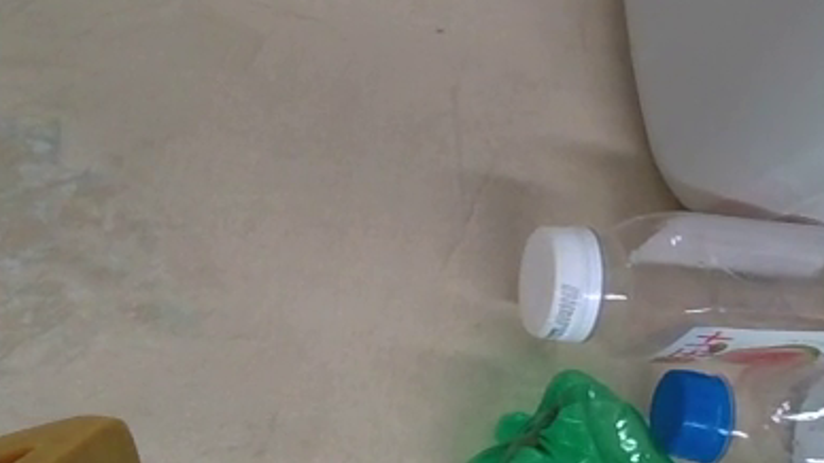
1. Would the white-capped bottle at 676,285 survive a crop that discards the left half of the image?
Yes.
2. If this photo were flipped top-to-bottom, on which side would the blue cap at 695,402 appear, right or left?
Right.
3. If the gripper's shell got scuffed by the blue cap at 695,402, which side, right or left in the camera's view, would the scuff most likely be on?
Right.
